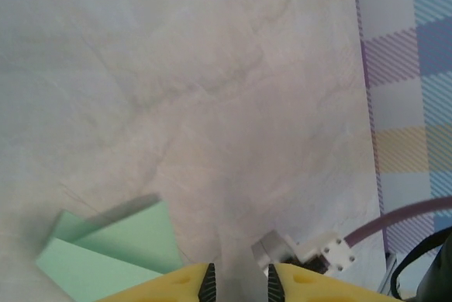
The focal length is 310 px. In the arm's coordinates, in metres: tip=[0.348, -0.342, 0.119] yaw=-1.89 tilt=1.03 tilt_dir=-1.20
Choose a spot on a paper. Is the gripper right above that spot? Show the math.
Paper: pixel (94, 261)
Where the gripper would land: (84, 247)
Offset right in the image ≈ 0.005 m
Offset up in the image ≈ -0.007 m
Image right, in the arm's axes = (cos(yaw), sin(yaw)) = (cos(-1.89), sin(-1.89)) = (-0.314, -0.949)
Image up, in the arm's axes = (-sin(yaw), cos(yaw)) = (0.949, -0.314)
Move = offset right × image right + offset up × image up = 0.005 × (-0.314, -0.949) + (-0.007) × (0.949, -0.314) = (-0.008, -0.003) m
Target = tip + move = (0.348, -0.342) + (-0.008, -0.003) = (0.340, -0.345) m
Distance to move = √((-0.008)² + (-0.003)²) = 0.009 m
Lined up (within 0.02 m)? 0.009 < 0.02, so yes
